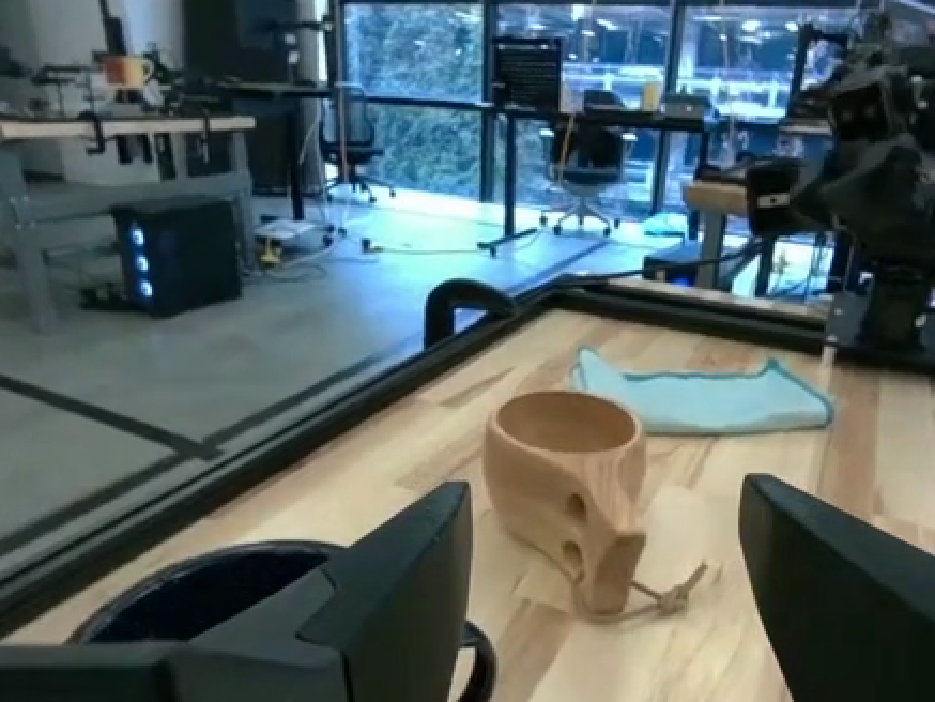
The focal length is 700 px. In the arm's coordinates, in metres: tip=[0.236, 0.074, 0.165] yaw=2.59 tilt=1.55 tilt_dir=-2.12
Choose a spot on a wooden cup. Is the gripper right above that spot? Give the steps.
Wooden cup: at (563, 456)
Where the gripper would land: below the picture
Offset right in the picture ≈ 0.010 m
Offset up in the picture ≈ 0.221 m
Picture right, in the arm's axes = (cos(yaw), sin(yaw)) = (cos(2.59), sin(2.59)) = (-0.852, 0.524)
Picture up, in the arm's axes = (-sin(yaw), cos(yaw)) = (-0.524, -0.852)
Move = offset right × picture right + offset up × picture up = 0.010 × (-0.852, 0.524) + 0.221 × (-0.524, -0.852) = (-0.124, -0.183) m
New position = tip + move = (0.236, 0.074) + (-0.124, -0.183) = (0.112, -0.109) m
Distance to move = √((-0.124)² + (-0.183)²) = 0.221 m
Lined up (within 0.02 m)? 0.221 ≥ 0.02, so no
